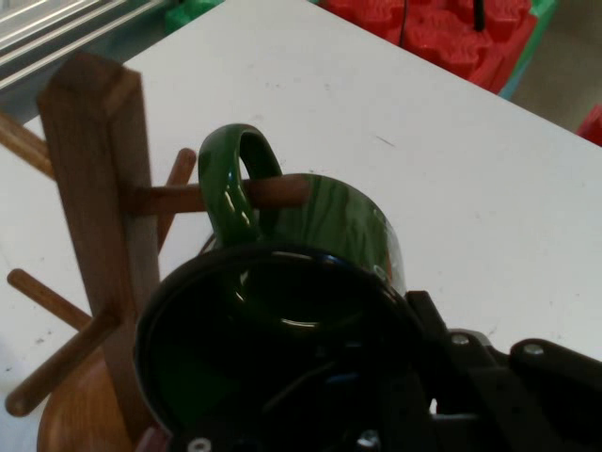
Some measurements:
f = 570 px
1. what is distance of the brown mug tree at x=93, y=198 to the camera
No need to be exact.
18 cm.
2. Need depth of the surface at x=390, y=150 from the camera. No need to be exact.
61 cm.
3. Distance from camera to the surface at x=230, y=47 minus distance to the surface at x=308, y=153: what is it? No need to be exact.
9 cm.
4. What distance is there between the surface at x=230, y=47 and the brown mug tree at x=93, y=198? No need to be exact.
55 cm.
5. Which sits closer to the camera, the surface at x=423, y=253 or the surface at x=78, y=247, in this frame?
The surface at x=78, y=247.
